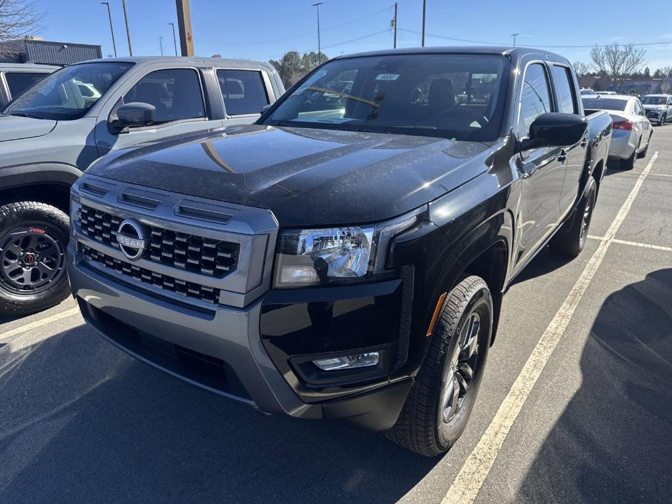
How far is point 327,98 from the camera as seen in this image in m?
3.48

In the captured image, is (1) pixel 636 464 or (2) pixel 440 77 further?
(2) pixel 440 77

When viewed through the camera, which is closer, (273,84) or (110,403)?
(110,403)

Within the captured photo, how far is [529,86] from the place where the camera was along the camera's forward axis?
321 cm

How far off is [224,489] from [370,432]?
761 millimetres

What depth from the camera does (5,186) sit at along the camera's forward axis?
3527mm

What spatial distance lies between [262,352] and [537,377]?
2.08m

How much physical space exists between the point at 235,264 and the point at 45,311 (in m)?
2.96

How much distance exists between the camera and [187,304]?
1.92 m

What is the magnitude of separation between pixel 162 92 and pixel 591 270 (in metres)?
4.49

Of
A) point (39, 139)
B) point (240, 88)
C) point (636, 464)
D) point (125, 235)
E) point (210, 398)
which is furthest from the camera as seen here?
point (240, 88)

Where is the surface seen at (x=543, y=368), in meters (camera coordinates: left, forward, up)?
(-1.34, 3.23, -0.75)

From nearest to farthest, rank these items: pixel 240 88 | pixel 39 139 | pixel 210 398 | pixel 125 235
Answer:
pixel 125 235
pixel 210 398
pixel 39 139
pixel 240 88

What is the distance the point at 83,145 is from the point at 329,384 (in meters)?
3.19

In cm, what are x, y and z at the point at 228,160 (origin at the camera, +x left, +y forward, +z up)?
(48, 224, 41)

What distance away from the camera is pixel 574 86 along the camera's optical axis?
4.54 m

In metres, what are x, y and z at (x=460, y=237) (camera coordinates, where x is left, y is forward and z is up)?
(-0.52, 2.08, 0.06)

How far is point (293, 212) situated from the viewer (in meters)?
1.78

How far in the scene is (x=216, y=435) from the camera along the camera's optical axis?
2600 mm

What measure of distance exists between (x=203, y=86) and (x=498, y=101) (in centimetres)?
313

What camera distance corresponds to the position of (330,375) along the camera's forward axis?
1.85 meters

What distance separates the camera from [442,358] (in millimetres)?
2076
